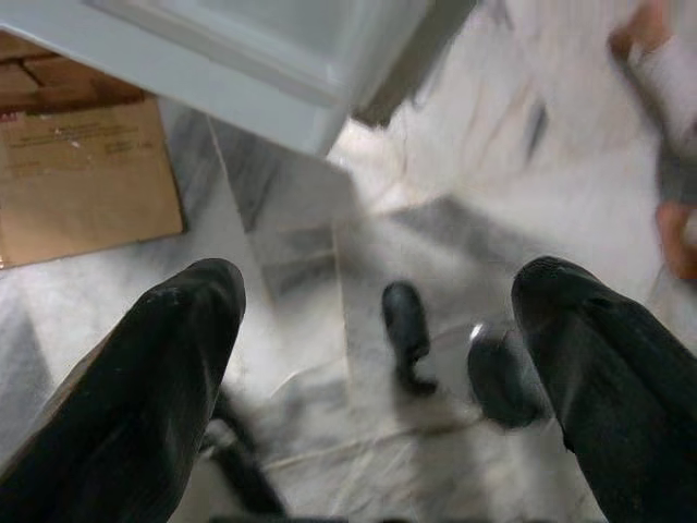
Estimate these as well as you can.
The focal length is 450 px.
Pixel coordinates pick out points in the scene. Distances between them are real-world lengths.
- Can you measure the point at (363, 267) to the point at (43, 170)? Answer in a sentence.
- The straight-line distance between the point at (363, 267) and the point at (43, 170) is 0.474 metres.
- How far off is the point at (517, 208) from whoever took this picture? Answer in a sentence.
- The point at (517, 208) is at a depth of 0.771 metres.
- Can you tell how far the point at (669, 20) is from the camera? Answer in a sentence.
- The point at (669, 20) sits 0.867 metres from the camera.
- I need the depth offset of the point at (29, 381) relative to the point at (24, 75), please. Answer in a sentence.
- How much farther the point at (29, 381) is than the point at (24, 75) from the camera: 0.089 metres.
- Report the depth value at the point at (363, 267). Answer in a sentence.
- The point at (363, 267) has a depth from the camera of 0.701 metres.
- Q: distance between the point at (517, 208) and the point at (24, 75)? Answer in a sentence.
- The estimated distance from the point at (24, 75) to the point at (517, 208) is 0.727 metres.
